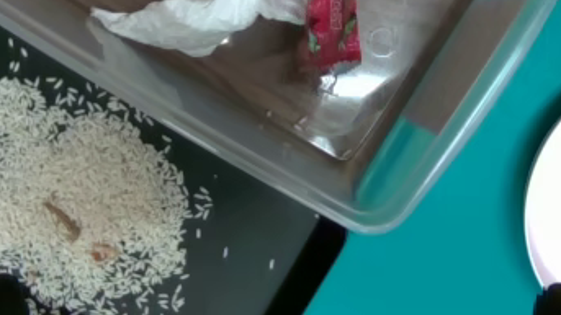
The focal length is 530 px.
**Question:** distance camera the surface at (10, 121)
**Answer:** Close to 32.8 centimetres.

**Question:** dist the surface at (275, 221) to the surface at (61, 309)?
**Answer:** My estimate is 15.2 centimetres.

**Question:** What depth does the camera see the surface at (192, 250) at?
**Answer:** It's about 34.8 centimetres away.

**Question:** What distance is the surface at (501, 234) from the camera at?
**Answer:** It's roughly 35.0 centimetres from the lens.

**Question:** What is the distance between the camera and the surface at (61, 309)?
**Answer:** Maybe 35.5 centimetres.

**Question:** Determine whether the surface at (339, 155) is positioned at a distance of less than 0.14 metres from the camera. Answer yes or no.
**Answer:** No

